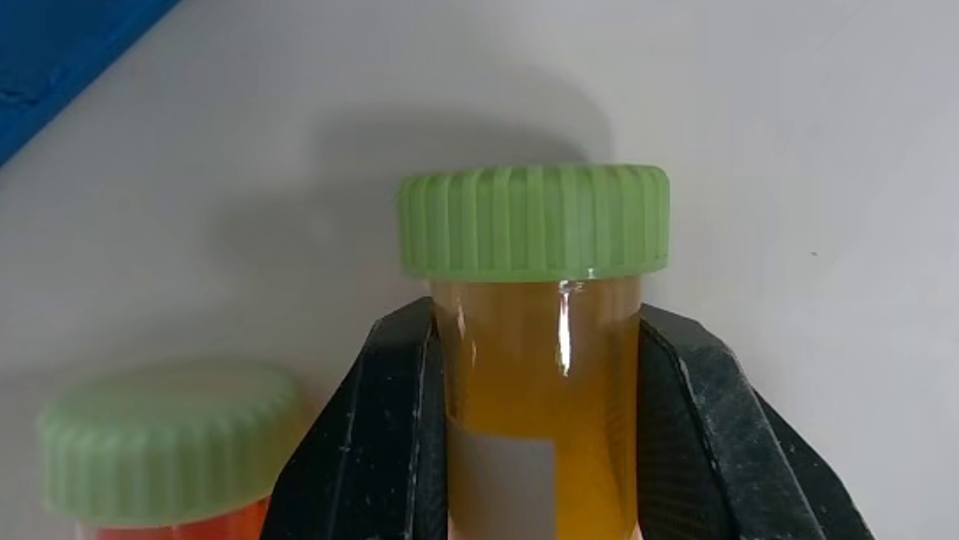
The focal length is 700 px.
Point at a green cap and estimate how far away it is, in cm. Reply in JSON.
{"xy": [561, 221], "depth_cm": 7.6}
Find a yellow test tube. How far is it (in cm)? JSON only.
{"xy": [533, 256], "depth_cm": 7.7}
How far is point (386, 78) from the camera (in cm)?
10.2
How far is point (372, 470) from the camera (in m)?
0.064
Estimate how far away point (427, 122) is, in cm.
10.1
